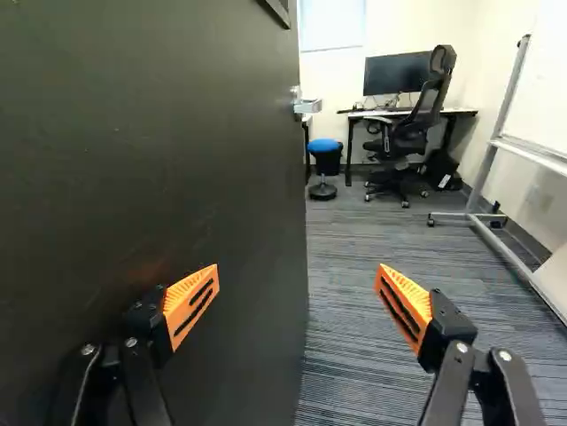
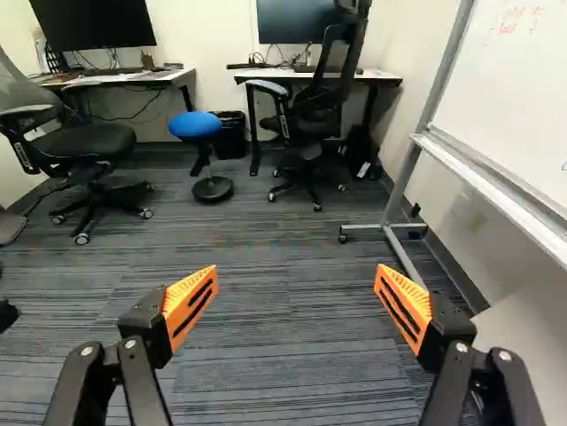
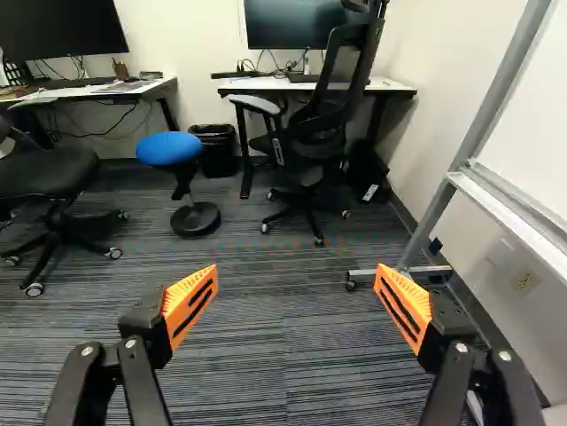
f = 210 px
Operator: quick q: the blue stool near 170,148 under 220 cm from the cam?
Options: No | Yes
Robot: Yes
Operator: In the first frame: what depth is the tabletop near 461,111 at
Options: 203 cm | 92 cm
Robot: 203 cm
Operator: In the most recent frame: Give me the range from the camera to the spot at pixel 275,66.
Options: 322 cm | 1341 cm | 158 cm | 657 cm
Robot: 158 cm
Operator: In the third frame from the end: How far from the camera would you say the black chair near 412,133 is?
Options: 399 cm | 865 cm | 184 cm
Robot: 184 cm
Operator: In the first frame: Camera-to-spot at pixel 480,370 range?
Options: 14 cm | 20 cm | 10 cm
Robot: 10 cm
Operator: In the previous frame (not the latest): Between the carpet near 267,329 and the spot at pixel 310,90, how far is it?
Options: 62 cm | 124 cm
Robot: 124 cm
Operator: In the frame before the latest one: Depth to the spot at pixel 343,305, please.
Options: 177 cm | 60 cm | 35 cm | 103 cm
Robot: 103 cm
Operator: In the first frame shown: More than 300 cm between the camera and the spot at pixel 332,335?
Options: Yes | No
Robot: No
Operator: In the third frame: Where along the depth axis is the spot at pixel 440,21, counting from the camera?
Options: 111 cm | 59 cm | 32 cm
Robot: 111 cm
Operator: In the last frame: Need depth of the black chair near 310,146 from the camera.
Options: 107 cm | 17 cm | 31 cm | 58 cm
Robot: 107 cm
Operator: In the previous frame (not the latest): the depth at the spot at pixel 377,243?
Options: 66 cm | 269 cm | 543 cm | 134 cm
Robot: 134 cm
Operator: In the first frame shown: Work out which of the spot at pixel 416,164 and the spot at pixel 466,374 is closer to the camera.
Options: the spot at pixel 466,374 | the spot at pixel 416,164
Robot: the spot at pixel 466,374
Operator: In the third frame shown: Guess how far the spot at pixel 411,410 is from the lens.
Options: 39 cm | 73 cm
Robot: 73 cm
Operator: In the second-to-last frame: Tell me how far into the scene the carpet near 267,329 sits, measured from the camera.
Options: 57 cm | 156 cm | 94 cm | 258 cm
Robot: 94 cm
